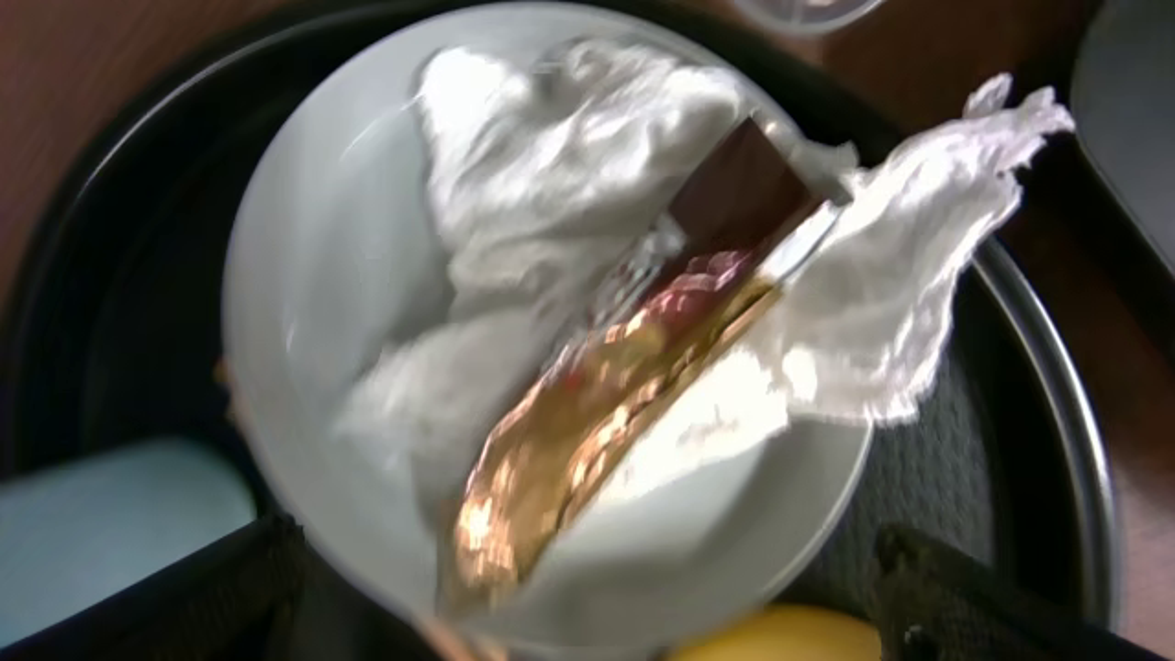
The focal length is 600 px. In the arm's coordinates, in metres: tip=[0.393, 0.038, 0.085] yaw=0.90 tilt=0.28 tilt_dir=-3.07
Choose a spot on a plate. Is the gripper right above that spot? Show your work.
Plate: at (336, 256)
Where the gripper would land: (626, 420)
Gap right in the picture: about -0.096 m
Gap up in the picture: about 0.036 m
Picture right, in the arm's axes = (cos(yaw), sin(yaw)) = (cos(0.90), sin(0.90)) = (0.622, 0.783)
Picture up, in the arm's axes = (-sin(yaw), cos(yaw)) = (-0.783, 0.622)
Move = gap right * picture right + gap up * picture up = -0.096 * (0.622, 0.783) + 0.036 * (-0.783, 0.622) = (-0.088, -0.053) m
Goal = tip + move = (0.393, 0.038) + (-0.088, -0.053) = (0.305, -0.015) m
Distance to move = sqrt((-0.088)^2 + (-0.053)^2) = 0.103 m
Lined up (within 0.02 m)? 0.103 >= 0.02, so no
